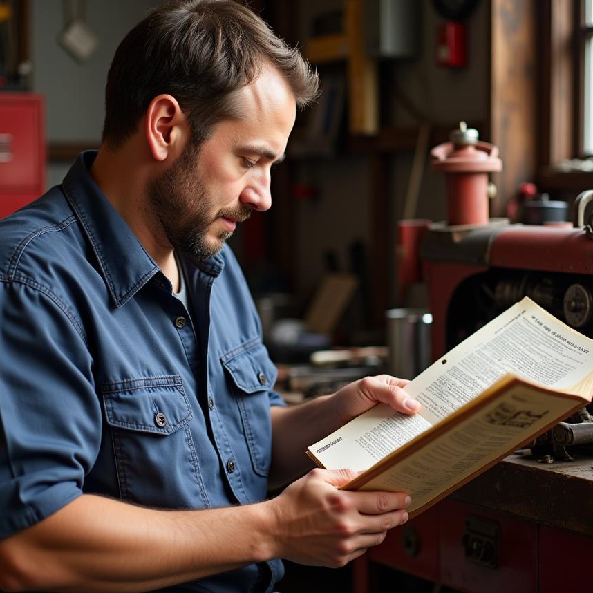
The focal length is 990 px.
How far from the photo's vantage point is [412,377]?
244 centimetres

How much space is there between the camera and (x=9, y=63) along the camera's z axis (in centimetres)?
443

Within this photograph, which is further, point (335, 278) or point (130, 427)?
point (335, 278)

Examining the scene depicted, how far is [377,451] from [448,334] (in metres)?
0.69

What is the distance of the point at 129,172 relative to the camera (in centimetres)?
162

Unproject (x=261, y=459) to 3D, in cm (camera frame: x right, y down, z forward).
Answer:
(-6, 30, 180)

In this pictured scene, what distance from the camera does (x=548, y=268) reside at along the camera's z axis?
6.26ft

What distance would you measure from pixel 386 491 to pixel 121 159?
683 mm

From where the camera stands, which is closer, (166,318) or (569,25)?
(166,318)

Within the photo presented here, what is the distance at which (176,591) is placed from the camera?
1.51 metres

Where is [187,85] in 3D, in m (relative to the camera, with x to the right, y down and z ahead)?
(-0.17, -0.34, 1.59)

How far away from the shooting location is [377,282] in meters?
3.83

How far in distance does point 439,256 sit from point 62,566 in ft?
3.88

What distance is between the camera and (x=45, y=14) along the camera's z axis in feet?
14.9

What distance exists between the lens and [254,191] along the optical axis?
166 cm

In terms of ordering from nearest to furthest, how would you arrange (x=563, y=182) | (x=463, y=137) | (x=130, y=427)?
(x=130, y=427), (x=463, y=137), (x=563, y=182)

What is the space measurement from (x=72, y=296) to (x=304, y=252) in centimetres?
295

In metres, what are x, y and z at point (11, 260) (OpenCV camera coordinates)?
(-0.40, -0.05, 1.40)

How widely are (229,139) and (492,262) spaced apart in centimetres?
71

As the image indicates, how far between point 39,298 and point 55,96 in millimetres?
3424

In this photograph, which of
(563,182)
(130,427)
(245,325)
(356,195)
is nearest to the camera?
(130,427)

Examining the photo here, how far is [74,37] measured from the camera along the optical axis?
15.0 feet

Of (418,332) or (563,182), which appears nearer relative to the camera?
(418,332)
